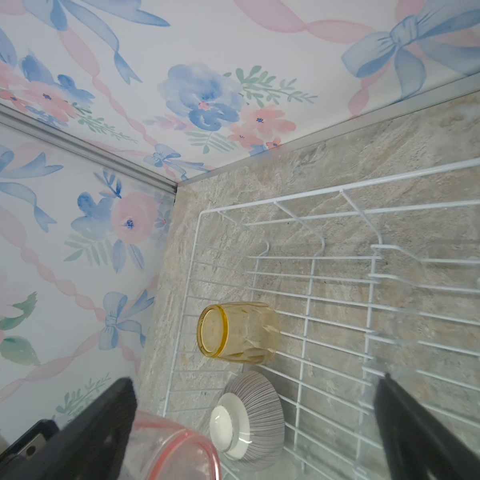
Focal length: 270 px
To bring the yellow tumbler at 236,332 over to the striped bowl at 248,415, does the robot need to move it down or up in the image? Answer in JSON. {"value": "down"}
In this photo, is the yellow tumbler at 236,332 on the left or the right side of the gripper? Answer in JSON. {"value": "left"}
